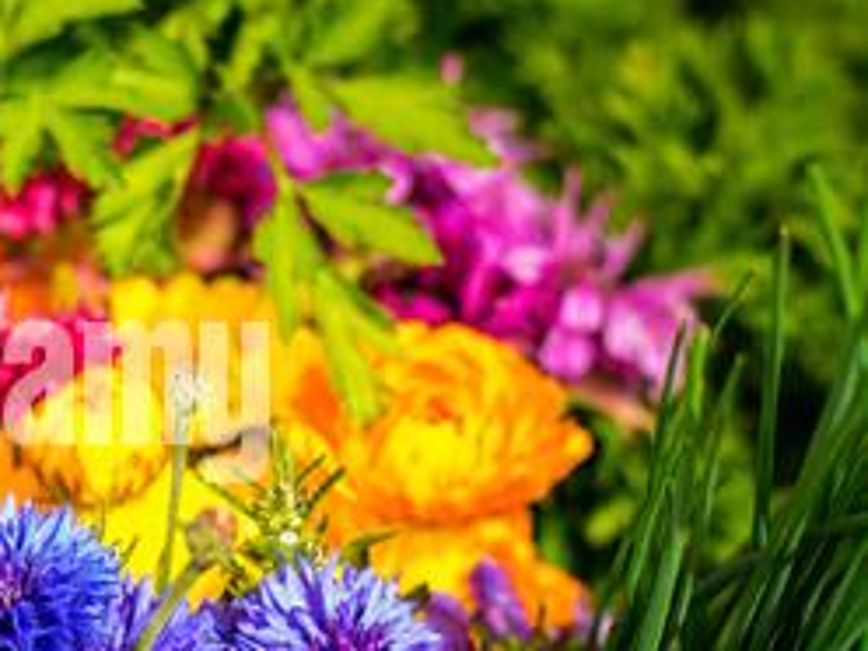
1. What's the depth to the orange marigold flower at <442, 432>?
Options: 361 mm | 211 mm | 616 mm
616 mm
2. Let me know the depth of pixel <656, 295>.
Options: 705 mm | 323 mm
705 mm
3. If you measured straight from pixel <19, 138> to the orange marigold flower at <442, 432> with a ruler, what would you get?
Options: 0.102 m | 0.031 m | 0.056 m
0.102 m
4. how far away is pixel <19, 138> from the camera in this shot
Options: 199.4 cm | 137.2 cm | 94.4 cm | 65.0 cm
65.0 cm
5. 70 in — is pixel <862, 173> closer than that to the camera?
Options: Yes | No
Yes
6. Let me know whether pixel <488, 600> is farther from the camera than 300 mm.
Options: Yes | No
Yes
